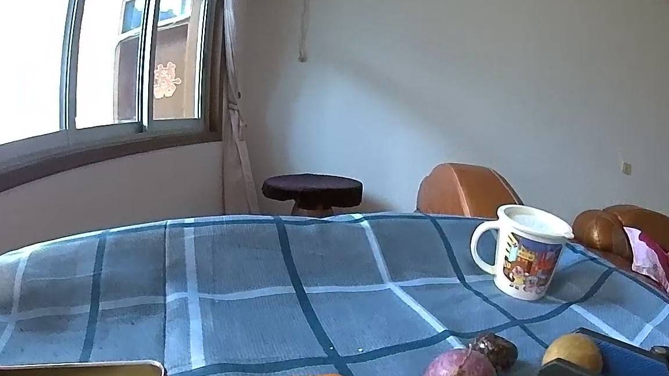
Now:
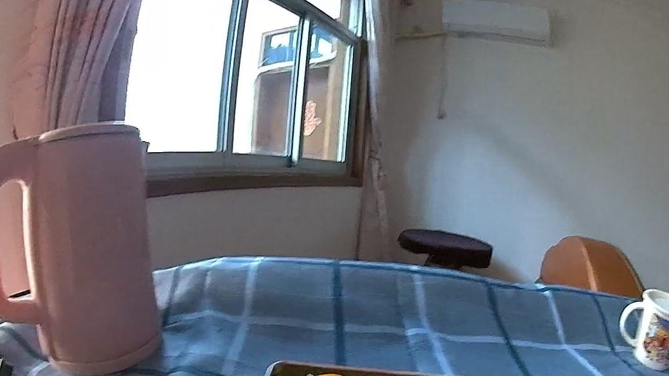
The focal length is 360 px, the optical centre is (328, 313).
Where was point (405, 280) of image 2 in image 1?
[175, 236]
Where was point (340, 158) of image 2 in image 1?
[197, 115]
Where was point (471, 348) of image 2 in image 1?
[246, 306]
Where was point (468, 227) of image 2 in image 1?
[337, 167]
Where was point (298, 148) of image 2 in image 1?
[148, 111]
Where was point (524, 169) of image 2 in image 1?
[393, 103]
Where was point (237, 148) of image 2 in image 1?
[82, 124]
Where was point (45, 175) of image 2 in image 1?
out of view
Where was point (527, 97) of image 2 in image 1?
[395, 32]
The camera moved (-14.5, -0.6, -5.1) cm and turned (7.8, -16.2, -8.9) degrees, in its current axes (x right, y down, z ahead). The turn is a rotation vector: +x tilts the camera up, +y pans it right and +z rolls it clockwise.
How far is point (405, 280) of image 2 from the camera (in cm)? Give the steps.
Match in image 1: (175, 236)
Lens distortion: too large to triangulate
Depth ~ 44.8 cm
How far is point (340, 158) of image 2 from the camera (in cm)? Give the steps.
Match in image 1: (197, 115)
Lens distortion: too large to triangulate
Depth ~ 226.4 cm
